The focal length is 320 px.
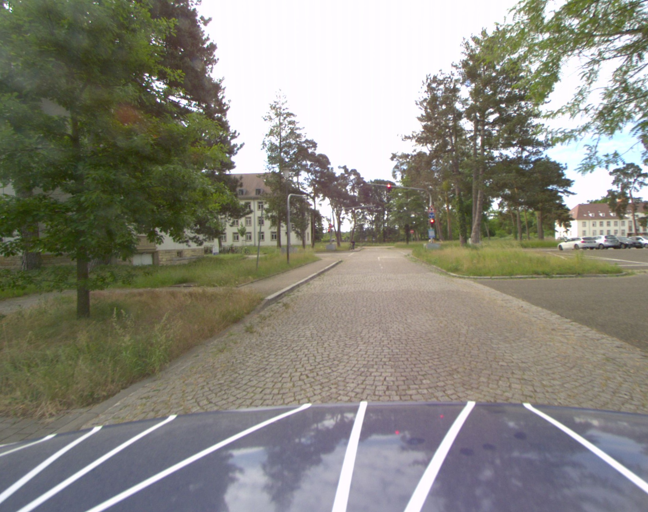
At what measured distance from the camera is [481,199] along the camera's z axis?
28.6 metres

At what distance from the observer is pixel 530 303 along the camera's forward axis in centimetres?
755

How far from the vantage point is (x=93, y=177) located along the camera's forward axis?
17.8ft

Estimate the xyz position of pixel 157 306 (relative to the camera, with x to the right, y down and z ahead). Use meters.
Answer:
(-3.83, 1.17, 8.13)

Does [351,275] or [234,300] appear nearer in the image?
[234,300]

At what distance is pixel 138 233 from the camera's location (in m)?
6.37

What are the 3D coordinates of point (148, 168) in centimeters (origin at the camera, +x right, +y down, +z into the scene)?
(-318, -162, 631)

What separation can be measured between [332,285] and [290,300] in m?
2.85

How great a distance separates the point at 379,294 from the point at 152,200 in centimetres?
640

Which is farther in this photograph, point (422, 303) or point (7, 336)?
point (422, 303)

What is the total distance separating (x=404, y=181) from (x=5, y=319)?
5829cm

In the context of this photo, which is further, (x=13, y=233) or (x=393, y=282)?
(x=393, y=282)

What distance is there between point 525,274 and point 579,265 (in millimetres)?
3211

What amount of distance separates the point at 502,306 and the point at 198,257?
101 feet

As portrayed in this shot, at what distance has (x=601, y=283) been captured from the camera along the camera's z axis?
10.0 meters

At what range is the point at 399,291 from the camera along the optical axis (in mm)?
9906

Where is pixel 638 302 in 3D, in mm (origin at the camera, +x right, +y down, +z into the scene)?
(7582, 1137, 6795)

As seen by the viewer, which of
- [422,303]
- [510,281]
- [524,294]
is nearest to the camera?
[422,303]

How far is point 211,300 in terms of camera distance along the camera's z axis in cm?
838

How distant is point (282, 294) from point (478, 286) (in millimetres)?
6877

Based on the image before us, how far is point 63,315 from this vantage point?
721cm

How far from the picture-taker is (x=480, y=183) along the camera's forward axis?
24.8 metres

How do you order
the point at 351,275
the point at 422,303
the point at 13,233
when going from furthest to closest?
1. the point at 351,275
2. the point at 422,303
3. the point at 13,233
